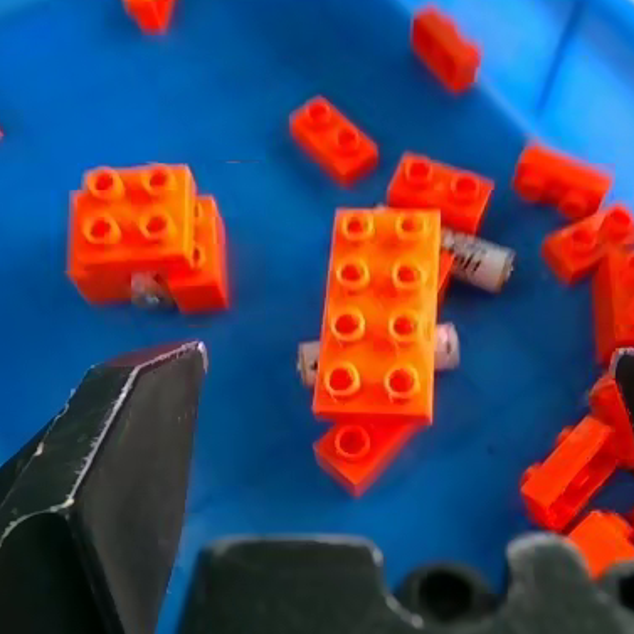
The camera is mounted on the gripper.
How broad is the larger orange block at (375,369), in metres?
Close to 0.029 m.
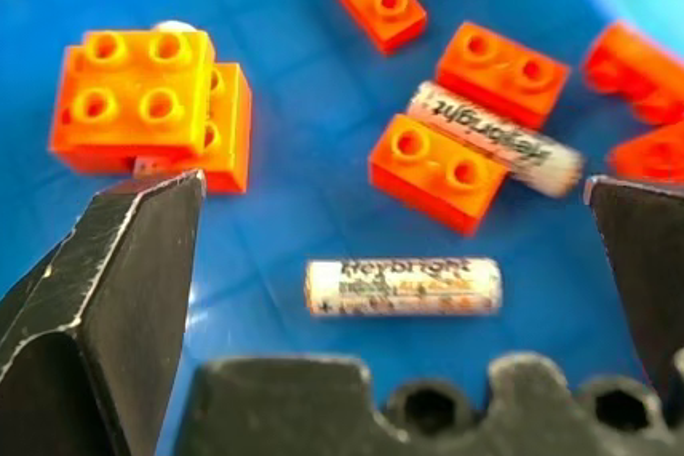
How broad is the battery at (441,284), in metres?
Close to 0.014 m.
